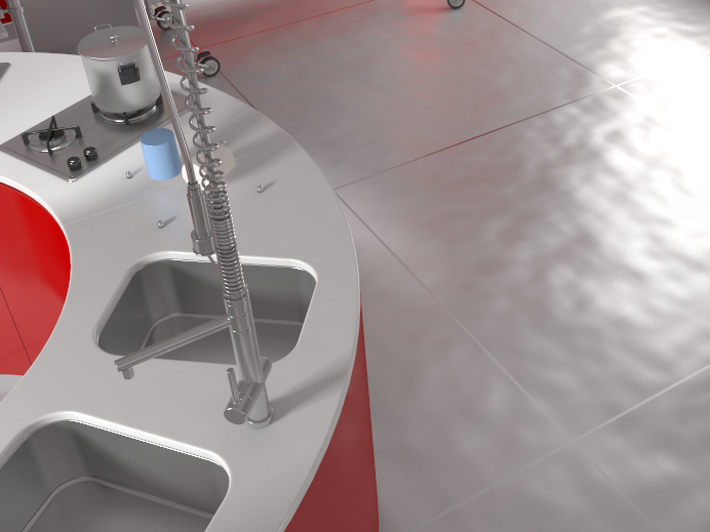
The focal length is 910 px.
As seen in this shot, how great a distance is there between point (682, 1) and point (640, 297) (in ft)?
8.08

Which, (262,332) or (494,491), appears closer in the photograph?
(262,332)

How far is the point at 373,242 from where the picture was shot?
11.1ft

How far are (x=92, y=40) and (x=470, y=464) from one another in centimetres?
155

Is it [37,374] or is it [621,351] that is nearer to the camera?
[37,374]

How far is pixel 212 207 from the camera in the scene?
4.39ft

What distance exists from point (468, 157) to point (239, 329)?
97.3 inches

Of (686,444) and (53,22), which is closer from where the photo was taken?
(686,444)

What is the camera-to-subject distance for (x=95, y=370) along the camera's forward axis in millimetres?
1762

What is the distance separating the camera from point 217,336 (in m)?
2.07

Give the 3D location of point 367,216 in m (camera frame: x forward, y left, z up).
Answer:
(3.52, -0.05, 0.19)

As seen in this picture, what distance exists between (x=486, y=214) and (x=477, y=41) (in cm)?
147

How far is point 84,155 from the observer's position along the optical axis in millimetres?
2311

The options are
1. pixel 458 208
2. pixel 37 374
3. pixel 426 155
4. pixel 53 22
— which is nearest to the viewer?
pixel 37 374

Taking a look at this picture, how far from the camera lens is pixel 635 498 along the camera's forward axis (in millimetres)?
2481

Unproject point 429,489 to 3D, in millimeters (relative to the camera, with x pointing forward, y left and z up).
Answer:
(2555, -208, -619)

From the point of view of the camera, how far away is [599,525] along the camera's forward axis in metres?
2.43

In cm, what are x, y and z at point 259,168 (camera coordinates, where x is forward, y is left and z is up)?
(225, 24, 24)

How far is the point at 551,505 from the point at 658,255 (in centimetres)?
116

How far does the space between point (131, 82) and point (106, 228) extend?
0.46 m

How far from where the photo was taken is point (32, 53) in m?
2.81

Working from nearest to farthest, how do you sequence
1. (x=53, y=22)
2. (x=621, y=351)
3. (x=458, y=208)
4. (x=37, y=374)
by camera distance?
(x=37, y=374), (x=621, y=351), (x=458, y=208), (x=53, y=22)

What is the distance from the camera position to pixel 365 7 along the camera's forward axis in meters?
4.98
